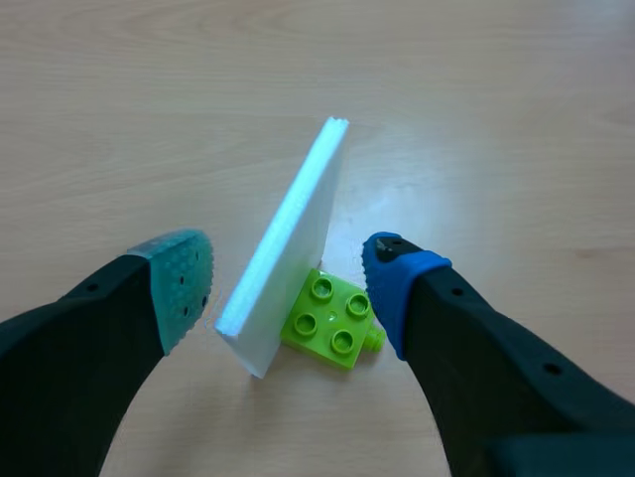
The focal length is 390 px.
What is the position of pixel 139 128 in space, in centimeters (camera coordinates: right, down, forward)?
(-10.7, -6.2, 22.3)

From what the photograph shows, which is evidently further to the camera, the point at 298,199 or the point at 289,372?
the point at 289,372

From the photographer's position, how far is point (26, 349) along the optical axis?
69 mm

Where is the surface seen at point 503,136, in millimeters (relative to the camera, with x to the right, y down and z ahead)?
(107, -60, 230)

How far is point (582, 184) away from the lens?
21.7 centimetres

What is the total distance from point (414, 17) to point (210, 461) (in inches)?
11.53

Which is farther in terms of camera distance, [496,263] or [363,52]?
[363,52]

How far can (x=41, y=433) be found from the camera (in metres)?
0.071

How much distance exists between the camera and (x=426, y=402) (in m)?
0.166

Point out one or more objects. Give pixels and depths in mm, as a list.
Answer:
- white card (288,234): 89 mm
- small green brick (327,320): 158 mm

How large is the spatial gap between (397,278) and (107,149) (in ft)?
0.612

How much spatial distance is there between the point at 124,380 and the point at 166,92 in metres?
0.188

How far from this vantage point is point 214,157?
216 millimetres

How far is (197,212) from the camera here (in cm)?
20.2

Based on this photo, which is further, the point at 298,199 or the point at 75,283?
the point at 75,283

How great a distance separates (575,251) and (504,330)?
0.500ft

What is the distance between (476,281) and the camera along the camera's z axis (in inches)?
7.50

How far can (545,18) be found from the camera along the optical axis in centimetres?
27.6
